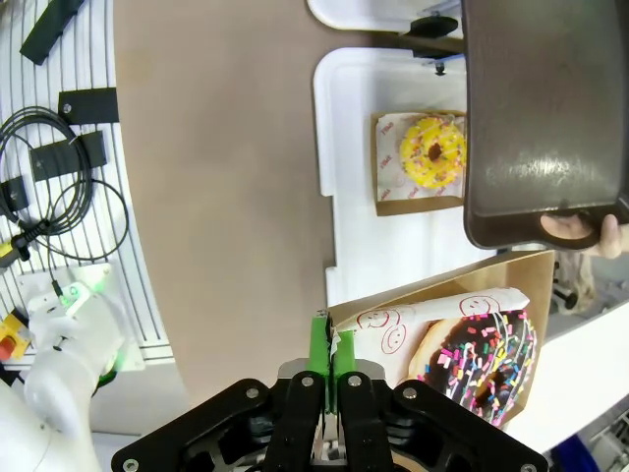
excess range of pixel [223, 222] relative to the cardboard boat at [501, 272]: 0.27 m
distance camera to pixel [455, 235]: 0.52 m
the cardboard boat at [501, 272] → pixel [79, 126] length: 0.61 m
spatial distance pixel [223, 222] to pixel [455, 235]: 0.34 m
